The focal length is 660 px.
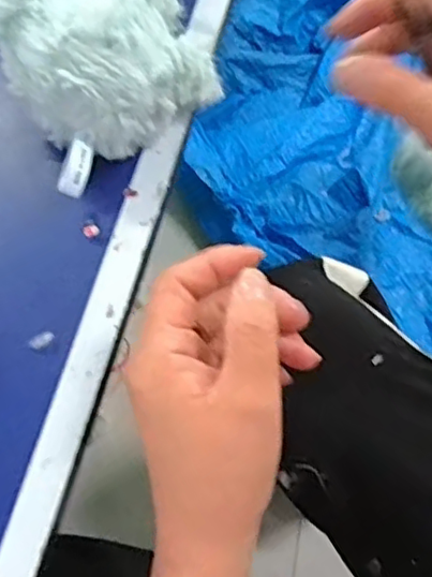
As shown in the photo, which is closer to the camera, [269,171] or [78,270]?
[78,270]

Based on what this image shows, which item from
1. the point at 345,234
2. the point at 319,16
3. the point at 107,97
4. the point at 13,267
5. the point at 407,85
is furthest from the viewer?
the point at 319,16

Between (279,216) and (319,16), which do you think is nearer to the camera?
(279,216)

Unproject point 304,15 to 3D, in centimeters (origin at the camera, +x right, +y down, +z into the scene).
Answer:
(14.2, -43.6, 103.5)

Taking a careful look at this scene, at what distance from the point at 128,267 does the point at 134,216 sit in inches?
1.21

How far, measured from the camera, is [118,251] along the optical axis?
35.2 cm

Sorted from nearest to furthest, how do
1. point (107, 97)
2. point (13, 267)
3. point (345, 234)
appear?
point (107, 97), point (13, 267), point (345, 234)

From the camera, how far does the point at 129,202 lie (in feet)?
1.194

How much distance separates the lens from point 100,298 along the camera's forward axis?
34.4cm

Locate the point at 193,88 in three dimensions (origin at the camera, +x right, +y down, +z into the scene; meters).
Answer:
(-0.013, -0.112, 0.365)

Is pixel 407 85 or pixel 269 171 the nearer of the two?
pixel 407 85

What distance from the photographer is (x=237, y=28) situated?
979 millimetres

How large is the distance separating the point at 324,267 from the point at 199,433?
215 millimetres

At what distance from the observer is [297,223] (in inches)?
37.02

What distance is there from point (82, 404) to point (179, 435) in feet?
0.247

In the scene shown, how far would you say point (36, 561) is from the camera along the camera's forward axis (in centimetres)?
30.4

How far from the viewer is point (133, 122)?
34.1 centimetres

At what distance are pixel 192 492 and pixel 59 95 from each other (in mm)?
198

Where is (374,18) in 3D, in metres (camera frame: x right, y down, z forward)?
(0.077, -0.130, 0.313)

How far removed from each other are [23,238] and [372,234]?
0.657 meters

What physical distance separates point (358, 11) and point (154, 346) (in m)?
0.189

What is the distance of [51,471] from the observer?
1.042ft

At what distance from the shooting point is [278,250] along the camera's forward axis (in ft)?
2.771
